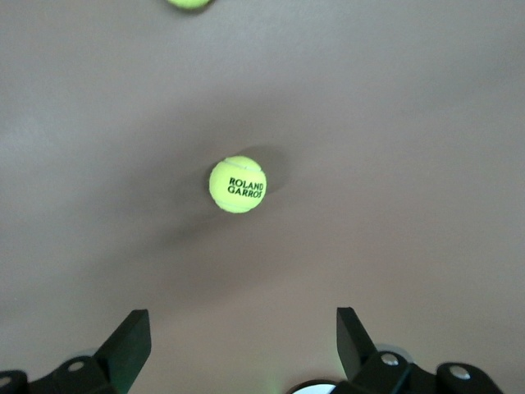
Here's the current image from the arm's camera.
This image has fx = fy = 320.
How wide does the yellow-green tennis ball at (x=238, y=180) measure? roughly 6.7 centimeters
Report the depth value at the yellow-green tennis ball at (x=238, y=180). roughly 36.2 centimeters
